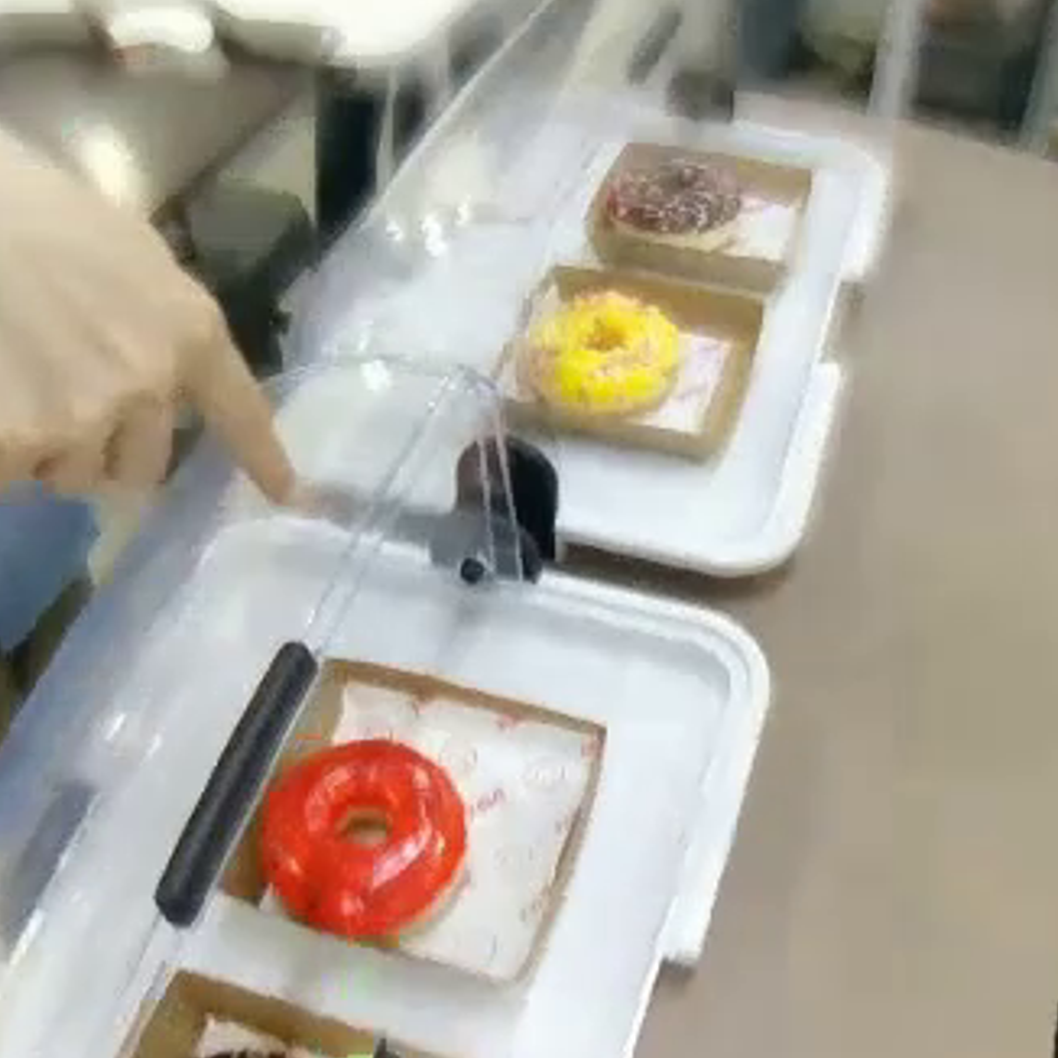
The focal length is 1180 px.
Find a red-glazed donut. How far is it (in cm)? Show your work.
Pixel: (361, 832)
Edges: (261, 838), (462, 838)
Span in pixels = 462 - 261 = 201 px
Physical span ≈ 8.8 cm
Depth = focal length × physical span / span in pixels = 1180 × 8.8 / 201 = 51.7 cm
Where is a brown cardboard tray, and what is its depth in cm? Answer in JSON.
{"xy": [715, 316], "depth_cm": 72.1}
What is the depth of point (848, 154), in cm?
84.4
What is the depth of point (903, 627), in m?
0.611
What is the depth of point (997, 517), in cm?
66.0
